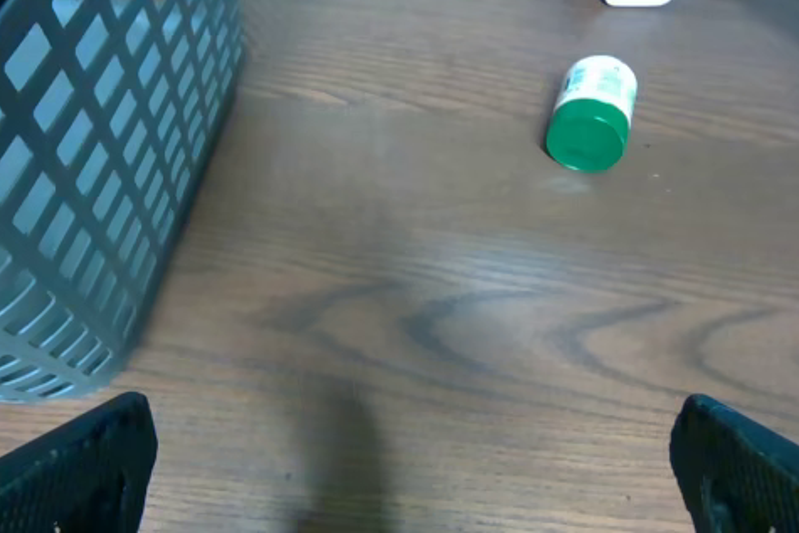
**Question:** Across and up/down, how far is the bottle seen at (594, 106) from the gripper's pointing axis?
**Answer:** You'd move 6.0 in right and 1.3 in down.

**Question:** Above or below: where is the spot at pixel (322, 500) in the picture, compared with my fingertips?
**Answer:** The spot at pixel (322, 500) appears below the fingertips in the picture.

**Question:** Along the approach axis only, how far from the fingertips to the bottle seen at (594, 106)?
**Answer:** Something like 14.9 in.

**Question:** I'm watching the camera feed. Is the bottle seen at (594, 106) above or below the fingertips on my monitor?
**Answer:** In the 2D image, the bottle seen at (594, 106) is above the fingertips.

